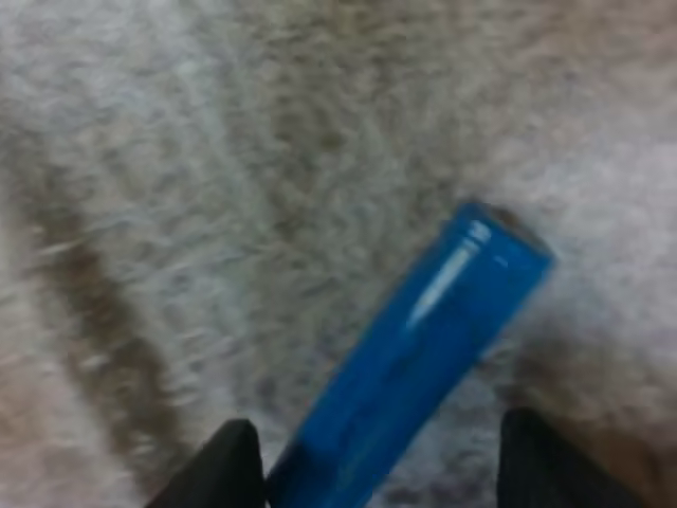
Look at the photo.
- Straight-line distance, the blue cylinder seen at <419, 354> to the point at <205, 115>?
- Straight line: 5.6 cm.
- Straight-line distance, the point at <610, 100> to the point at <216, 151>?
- Straight line: 6.6 cm.
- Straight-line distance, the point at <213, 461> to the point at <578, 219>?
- Straight line: 6.8 cm.
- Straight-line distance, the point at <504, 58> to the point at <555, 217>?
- Straight line: 2.7 cm.
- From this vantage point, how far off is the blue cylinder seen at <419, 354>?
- Estimated at 10.2 cm.
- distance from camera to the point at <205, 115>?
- Around 11.4 cm.
